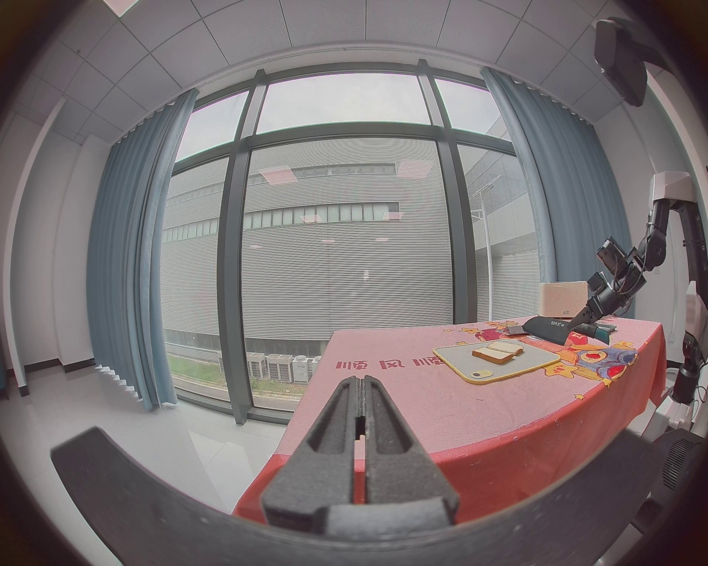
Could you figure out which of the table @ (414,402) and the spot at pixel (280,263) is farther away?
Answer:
the spot at pixel (280,263)
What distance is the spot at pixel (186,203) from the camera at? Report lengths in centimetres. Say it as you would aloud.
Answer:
one hundred eighteen centimetres
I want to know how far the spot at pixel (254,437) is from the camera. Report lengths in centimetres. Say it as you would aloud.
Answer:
ninety-one centimetres
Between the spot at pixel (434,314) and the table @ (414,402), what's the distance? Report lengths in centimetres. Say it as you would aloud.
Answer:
one hundred one centimetres
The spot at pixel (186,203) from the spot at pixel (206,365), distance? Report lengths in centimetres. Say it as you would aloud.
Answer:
one hundred twenty-nine centimetres
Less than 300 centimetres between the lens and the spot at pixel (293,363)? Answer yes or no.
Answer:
yes
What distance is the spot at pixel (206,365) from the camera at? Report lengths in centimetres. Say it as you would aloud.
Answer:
one hundred sixteen centimetres
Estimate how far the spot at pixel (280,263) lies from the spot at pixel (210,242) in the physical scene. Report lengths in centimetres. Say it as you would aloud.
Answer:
fifty-eight centimetres
